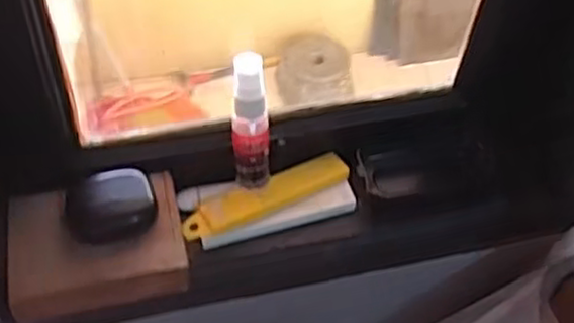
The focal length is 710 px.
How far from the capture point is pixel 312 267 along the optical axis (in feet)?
1.706

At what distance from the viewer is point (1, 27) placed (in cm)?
39.6

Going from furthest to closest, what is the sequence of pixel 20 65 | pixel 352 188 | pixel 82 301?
pixel 352 188 → pixel 82 301 → pixel 20 65

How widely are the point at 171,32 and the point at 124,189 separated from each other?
67.20 inches

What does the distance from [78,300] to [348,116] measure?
223 millimetres

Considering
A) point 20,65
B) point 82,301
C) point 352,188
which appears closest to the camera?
point 20,65

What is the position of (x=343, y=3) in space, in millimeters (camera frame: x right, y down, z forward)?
(172, -484, 2147)

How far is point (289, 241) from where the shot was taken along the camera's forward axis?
520 millimetres

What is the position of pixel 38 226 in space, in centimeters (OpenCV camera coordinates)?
(-16.1, 4.1, 47.0)

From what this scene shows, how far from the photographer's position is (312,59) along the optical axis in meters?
2.218

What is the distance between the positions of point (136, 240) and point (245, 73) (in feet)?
0.431

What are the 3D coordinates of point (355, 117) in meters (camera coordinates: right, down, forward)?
(0.050, -0.033, 0.524)

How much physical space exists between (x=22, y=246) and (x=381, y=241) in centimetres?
25.0

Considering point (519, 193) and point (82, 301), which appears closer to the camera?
point (82, 301)

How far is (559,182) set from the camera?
0.533 m

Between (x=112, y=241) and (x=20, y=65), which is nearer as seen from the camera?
(x=20, y=65)

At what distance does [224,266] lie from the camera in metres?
0.504

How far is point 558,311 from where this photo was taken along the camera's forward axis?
0.507 m

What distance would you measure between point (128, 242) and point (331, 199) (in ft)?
0.484

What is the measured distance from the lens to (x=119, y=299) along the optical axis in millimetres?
469

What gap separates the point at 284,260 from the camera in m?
0.516

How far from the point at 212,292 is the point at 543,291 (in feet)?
0.773

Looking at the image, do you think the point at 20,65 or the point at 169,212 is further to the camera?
the point at 169,212
